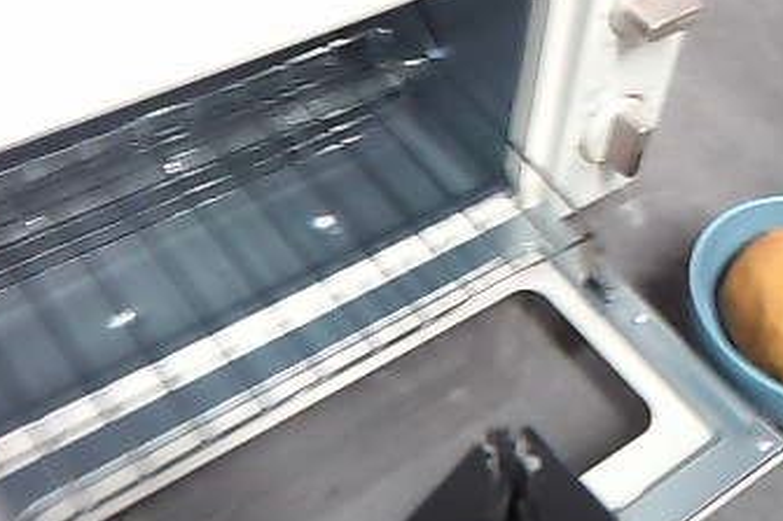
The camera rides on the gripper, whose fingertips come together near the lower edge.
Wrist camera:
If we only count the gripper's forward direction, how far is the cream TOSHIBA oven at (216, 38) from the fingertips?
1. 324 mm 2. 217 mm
2
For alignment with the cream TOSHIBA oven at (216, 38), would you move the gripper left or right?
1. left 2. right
1
